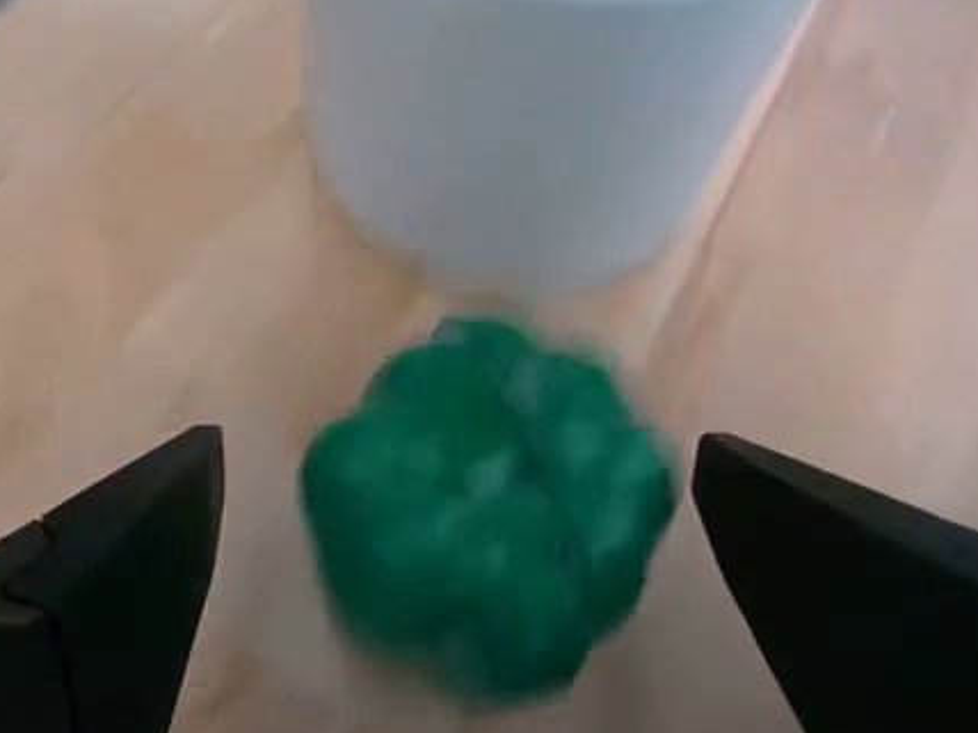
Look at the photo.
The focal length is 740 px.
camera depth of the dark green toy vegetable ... 0.086 metres.
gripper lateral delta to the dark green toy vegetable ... 0.002 metres to the right.
